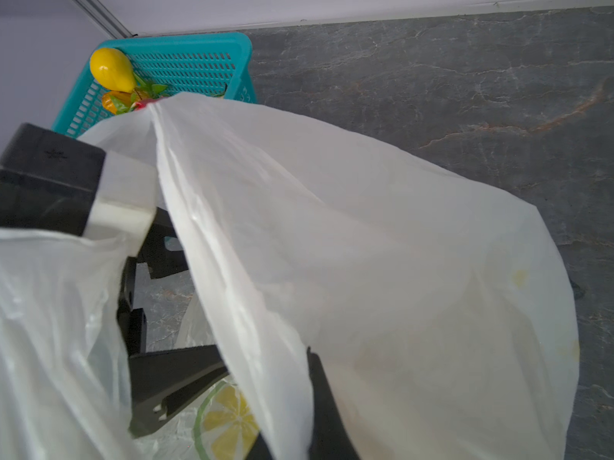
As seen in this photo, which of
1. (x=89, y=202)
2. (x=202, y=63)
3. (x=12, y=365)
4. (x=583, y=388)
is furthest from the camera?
(x=202, y=63)

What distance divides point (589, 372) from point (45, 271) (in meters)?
0.358

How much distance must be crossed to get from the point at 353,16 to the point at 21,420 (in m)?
0.513

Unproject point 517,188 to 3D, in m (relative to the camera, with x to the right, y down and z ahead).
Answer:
(0.216, -0.040, 0.269)

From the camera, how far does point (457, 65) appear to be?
12.71 inches

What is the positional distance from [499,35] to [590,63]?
96 millimetres

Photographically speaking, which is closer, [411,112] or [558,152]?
[558,152]

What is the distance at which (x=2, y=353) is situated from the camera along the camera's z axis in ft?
0.202

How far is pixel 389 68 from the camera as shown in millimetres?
354

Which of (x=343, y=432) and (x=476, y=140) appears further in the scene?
(x=476, y=140)

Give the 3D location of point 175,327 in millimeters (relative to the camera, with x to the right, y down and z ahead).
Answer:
(-185, 127, 362)

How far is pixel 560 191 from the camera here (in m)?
0.257

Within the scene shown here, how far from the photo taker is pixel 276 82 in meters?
0.417

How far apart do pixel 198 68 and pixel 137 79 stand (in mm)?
135

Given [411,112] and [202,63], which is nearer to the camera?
[411,112]

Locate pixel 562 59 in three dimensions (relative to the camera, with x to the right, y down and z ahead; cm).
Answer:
(28.1, -17.6, 28.5)

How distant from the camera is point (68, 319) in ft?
0.239

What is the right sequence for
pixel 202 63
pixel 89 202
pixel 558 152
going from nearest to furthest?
pixel 89 202 < pixel 558 152 < pixel 202 63

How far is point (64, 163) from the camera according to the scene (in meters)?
0.088

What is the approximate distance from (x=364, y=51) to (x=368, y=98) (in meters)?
0.080

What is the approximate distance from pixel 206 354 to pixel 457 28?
0.444 m

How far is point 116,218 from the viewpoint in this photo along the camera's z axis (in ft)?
0.294

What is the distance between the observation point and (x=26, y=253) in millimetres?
78
